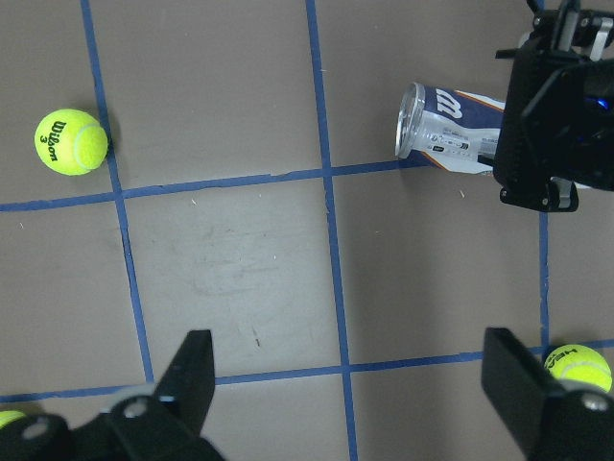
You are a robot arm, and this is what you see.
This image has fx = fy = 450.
> What is the depth value of the surface at <38, 416>? Tell me briefly.
The camera is 0.095 m from the surface at <38, 416>.
> Are the camera and the surface at <128, 87> separated by more than 0.9 m? Write 1 for yes and 0 for no.
0
> The surface at <303, 56> closer than 0.3 m to the lens? Write 1 for yes and 0 for no.
0
> Could you work out the distance between the surface at <295, 342> and the surface at <128, 87>? Tell me briefly.
0.344 m
> What is the distance between the camera and the surface at <343, 185>? Tell me briefly.
Roughly 0.503 m from the viewpoint.
